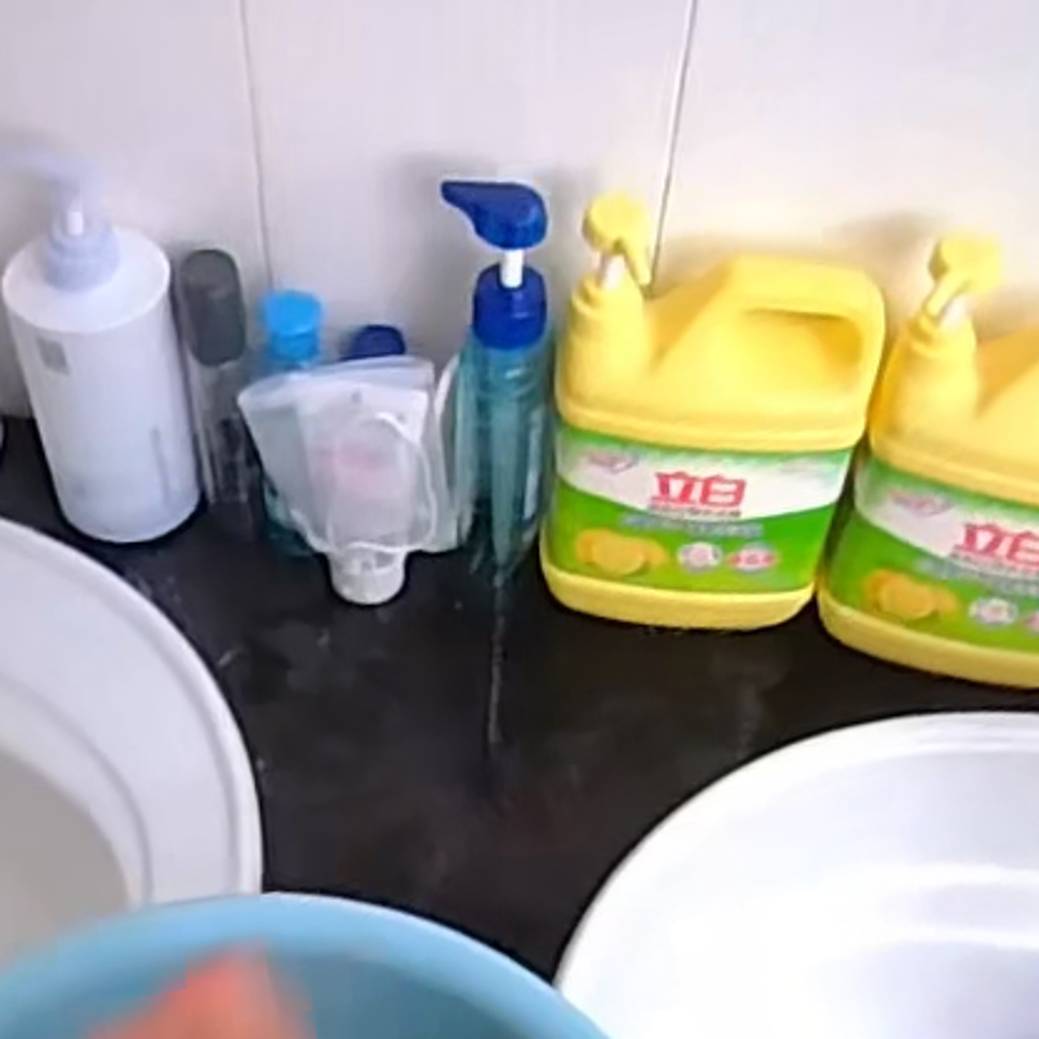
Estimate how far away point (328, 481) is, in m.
0.74
